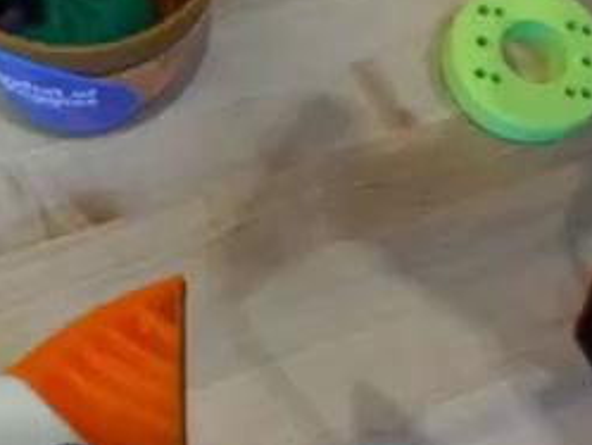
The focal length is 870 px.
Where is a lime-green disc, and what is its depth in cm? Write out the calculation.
Position in the image: (524, 63)
Edge pixels: (467, 2), (587, 122)
Apparent span = sqrt((587 - 467)^2 + (122 - 2)^2) = 170 px
Actual span ≈ 8.8 cm
Depth = focal length * actual span / apparent span = 870 * 8.8 / 170 = 45.0 cm
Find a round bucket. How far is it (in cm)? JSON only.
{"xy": [79, 91], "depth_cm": 37.9}
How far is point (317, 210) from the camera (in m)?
0.44
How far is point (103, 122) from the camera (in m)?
0.42
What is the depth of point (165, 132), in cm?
44.4
